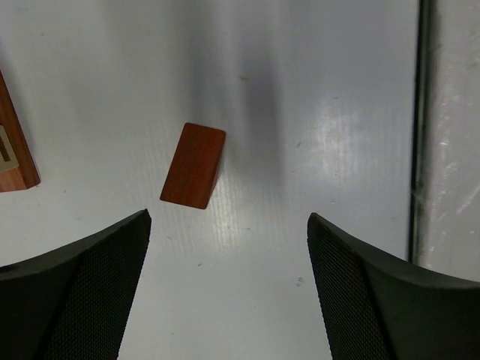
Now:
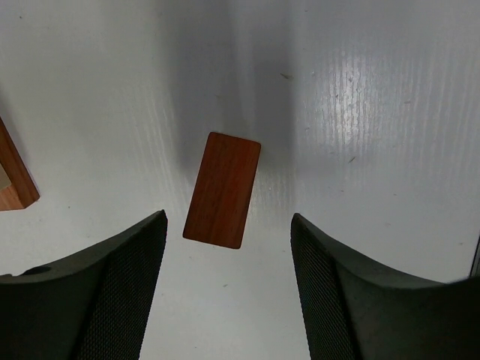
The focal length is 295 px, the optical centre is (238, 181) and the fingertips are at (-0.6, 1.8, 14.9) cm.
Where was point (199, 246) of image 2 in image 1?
[176, 222]
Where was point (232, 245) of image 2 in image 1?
[200, 206]
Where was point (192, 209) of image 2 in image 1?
[168, 178]
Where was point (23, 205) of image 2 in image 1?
[26, 186]
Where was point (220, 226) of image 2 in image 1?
[191, 191]
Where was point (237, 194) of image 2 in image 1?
[205, 168]
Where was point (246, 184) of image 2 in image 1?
[212, 161]
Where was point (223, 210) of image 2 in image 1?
[193, 179]
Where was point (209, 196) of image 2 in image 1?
[183, 169]
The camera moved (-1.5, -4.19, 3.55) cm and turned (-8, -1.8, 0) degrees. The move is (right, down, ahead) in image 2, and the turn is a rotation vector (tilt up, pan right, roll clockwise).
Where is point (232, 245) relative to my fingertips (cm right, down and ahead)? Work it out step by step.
Same point in image 1: (200, 206)
Lens distortion: small
Without the rotation = (200, 206) rotated by (8, 1.8, 0) degrees = (209, 165)
Disparity in y = 165 − 245 = -80 px
Pixels from centre = 165 − 181 = -16 px
Depth = (focal length × move down − pixels from centre × move ahead) / disparity = (295 × (-4.19) − (-16) × 3.55) / (-80) = (-1236.05 − (-56.8)) / (-80) = -1179.25 / (-80) = 14.7 cm
Right of the camera = (x − centre x) × depth / focal length = (232 − 238) × 14.7 / 295 = -0.3 cm
Down from the camera = (y − centre y) × depth / focal length = (245 − 181) × 14.7 / 295 = 3.2 cm
From the fingertips = (right, down, depth) − fingertips = (-0.3, 3.2, 14.7) − (-0.6, 1.8, 14.9) = (0.3, 1.4, -0.2) cm
If I closed now, would that point be between the fingertips? yes
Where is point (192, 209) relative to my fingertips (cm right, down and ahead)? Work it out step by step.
Same point in image 1: (168, 178)
Lens distortion: small
Without the rotation = (168, 178) rotated by (8, 1.8, 0) degrees = (177, 137)
Disparity in y = 137 − 209 = -72 px
Pixels from centre = 137 − 181 = -44 px
Depth = (focal length × move down − pixels from centre × move ahead) / disparity = (295 × (-4.19) − (-44) × 3.55) / (-72) = (-1236.05 − (-156.2)) / (-72) = -1079.85 / (-72) = 15.0 cm
Right of the camera = (x − centre x) × depth / focal length = (192 − 238) × 15.0 / 295 = -2.3 cm
Down from the camera = (y − centre y) × depth / focal length = (209 − 181) × 15.0 / 295 = 1.4 cm
From the fingertips = (right, down, depth) − fingertips = (-2.3, 1.4, 15.0) − (-0.6, 1.8, 14.9) = (-1.7, -0.4, 0.1) cm
If I closed now, would that point be between the fingertips? yes
